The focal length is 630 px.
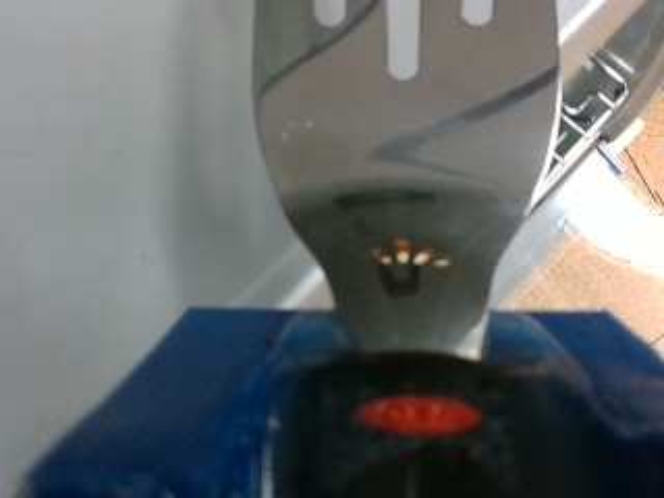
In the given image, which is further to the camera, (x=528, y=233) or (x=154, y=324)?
(x=528, y=233)

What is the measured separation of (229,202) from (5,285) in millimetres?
59

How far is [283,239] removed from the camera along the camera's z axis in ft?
0.537

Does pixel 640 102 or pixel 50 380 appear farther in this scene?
pixel 640 102

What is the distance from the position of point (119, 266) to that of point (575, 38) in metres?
0.144

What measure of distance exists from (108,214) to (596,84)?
24.7 cm

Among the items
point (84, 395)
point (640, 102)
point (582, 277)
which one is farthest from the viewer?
point (582, 277)

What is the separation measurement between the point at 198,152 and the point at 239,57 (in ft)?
0.098

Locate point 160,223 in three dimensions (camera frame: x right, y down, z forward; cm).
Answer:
(-4.7, -0.6, 16.4)

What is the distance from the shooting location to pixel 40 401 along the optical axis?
0.153 meters

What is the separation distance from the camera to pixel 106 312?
0.519 feet

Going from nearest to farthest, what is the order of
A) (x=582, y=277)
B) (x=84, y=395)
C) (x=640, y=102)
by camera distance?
1. (x=84, y=395)
2. (x=640, y=102)
3. (x=582, y=277)

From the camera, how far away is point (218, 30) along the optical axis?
17.7 centimetres

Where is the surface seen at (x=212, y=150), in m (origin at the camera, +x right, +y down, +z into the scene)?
(-0.035, -0.026, 0.169)

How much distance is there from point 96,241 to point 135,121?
0.111 feet

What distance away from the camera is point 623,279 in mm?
419

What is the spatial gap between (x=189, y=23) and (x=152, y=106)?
27mm

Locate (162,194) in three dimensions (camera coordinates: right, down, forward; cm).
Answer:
(-4.7, -1.4, 16.5)

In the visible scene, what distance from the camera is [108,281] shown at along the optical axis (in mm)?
160

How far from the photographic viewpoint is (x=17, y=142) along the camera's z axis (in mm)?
167

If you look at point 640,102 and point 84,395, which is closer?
point 84,395

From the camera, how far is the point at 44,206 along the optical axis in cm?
16.4

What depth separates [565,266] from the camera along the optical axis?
420 mm
